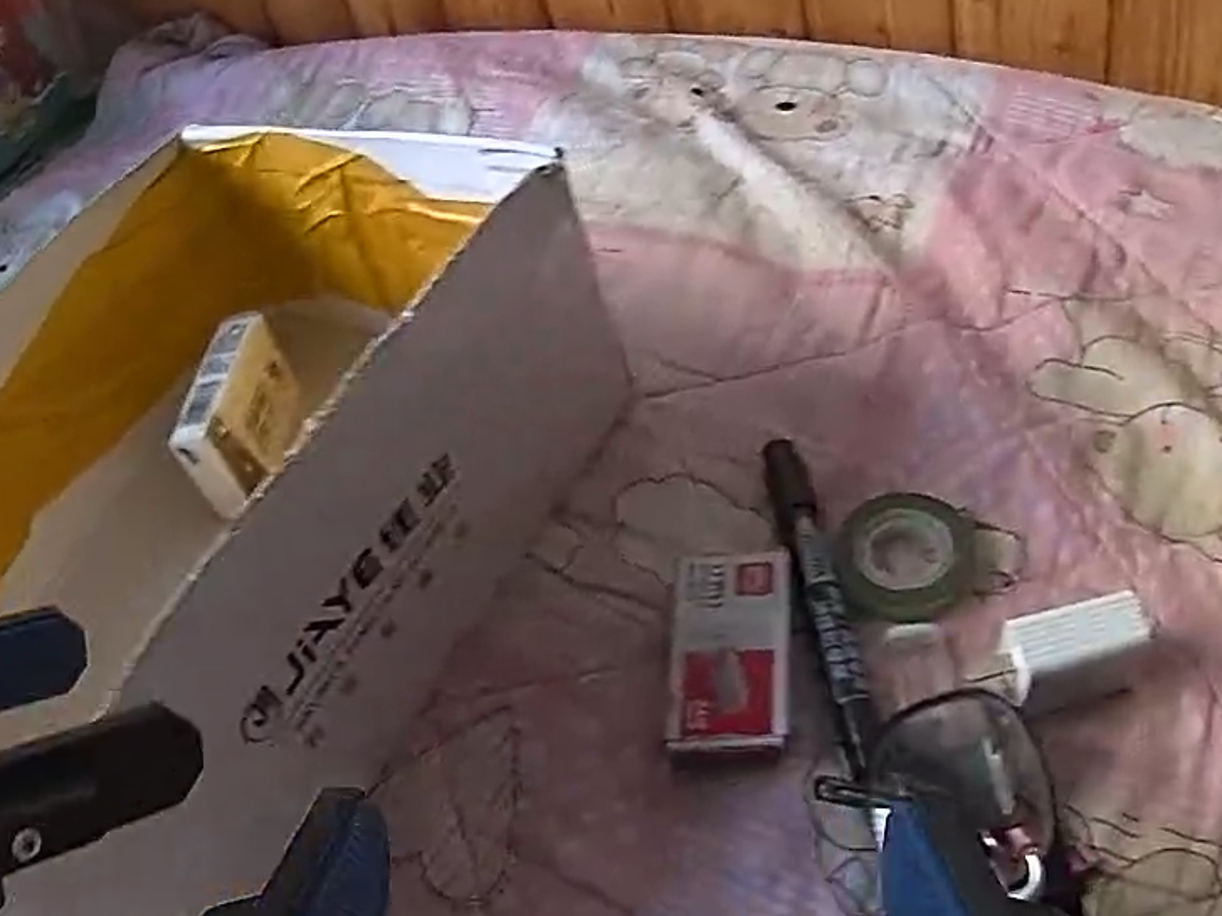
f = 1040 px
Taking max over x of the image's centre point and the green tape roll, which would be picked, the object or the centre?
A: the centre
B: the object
B
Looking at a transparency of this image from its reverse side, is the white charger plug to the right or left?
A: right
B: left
B
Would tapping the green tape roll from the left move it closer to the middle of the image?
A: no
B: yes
A
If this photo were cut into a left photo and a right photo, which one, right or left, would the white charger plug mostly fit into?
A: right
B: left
A
